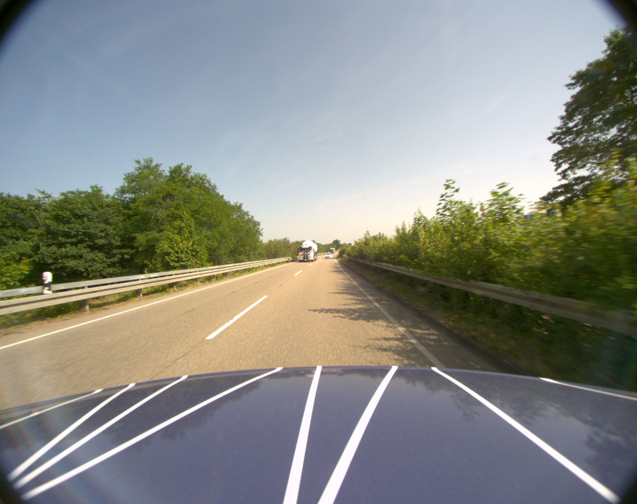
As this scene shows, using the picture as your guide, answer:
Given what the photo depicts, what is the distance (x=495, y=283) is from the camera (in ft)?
14.9

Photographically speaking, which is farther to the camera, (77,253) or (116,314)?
(77,253)

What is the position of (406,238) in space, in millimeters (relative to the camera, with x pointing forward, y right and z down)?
(8447, 3260, -614)

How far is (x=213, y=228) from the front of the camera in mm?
28137

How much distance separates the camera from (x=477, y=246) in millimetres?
4396

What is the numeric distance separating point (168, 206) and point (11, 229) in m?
18.7

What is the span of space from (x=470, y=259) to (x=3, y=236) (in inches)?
1553

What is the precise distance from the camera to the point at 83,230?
2300 cm

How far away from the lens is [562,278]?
3225 mm

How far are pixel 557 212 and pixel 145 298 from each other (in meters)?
13.0

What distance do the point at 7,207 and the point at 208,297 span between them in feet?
126

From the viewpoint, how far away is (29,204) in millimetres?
25394

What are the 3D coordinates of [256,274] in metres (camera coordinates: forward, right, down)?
(18.76, -5.29, 1.67)

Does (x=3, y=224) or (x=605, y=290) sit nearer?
(x=605, y=290)

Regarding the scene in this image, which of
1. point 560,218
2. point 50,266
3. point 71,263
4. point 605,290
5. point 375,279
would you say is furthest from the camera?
point 50,266

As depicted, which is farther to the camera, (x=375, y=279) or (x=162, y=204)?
(x=162, y=204)

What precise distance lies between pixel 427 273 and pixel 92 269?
29.2 metres

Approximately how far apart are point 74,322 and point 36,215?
31.2 m

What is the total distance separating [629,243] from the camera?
8.88 feet

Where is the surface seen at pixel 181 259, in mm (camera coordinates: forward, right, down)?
(15506, -9580, 366)

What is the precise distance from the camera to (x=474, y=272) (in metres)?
4.32

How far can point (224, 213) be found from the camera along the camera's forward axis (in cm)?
3189

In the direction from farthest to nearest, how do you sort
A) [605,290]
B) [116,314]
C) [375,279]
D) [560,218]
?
1. [375,279]
2. [116,314]
3. [560,218]
4. [605,290]
